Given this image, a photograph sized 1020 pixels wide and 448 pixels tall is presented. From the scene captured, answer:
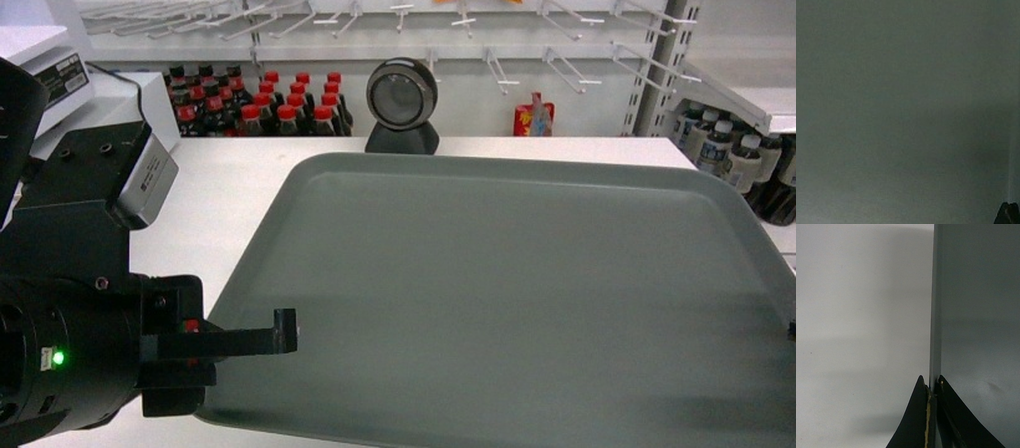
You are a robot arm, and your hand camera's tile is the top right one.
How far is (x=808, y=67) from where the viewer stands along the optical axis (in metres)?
0.140

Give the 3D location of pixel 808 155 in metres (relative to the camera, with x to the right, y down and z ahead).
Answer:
(-0.026, 0.012, 0.131)

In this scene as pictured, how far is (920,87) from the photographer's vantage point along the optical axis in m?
0.124

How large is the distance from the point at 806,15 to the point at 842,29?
14 mm

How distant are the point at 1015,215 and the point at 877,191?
43mm

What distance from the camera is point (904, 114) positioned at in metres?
0.123

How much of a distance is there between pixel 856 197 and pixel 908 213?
15 mm

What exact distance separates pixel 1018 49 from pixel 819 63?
58 mm

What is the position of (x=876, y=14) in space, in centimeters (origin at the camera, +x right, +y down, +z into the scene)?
(-0.9, -2.9, 13.7)

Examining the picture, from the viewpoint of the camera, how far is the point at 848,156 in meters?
0.126

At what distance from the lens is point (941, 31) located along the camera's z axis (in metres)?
0.127

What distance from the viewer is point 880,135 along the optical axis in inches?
4.88

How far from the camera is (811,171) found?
12.9cm

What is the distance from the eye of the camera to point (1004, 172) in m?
0.111

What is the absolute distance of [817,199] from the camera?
12.6cm

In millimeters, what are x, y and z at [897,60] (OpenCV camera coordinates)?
(-2, -14, 129)
